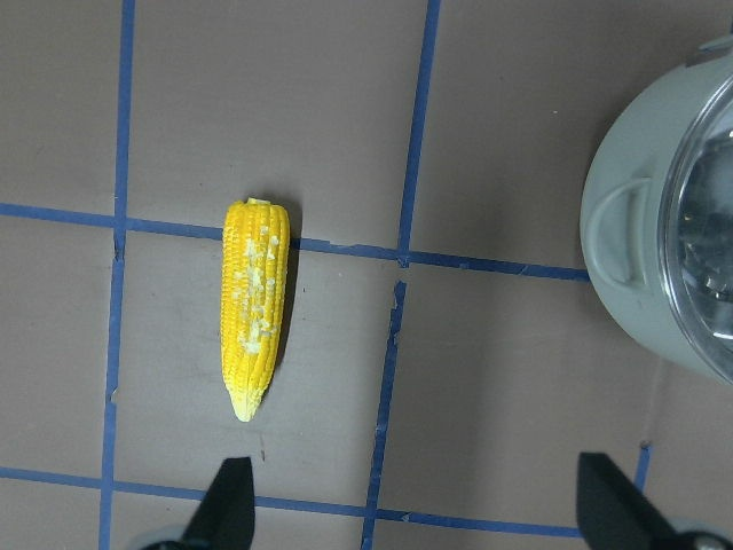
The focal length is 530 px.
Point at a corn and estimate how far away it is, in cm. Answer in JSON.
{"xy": [255, 240], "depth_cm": 40.1}
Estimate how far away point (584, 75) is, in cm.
42.7
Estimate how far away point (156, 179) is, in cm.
44.0
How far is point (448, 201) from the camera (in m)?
0.443
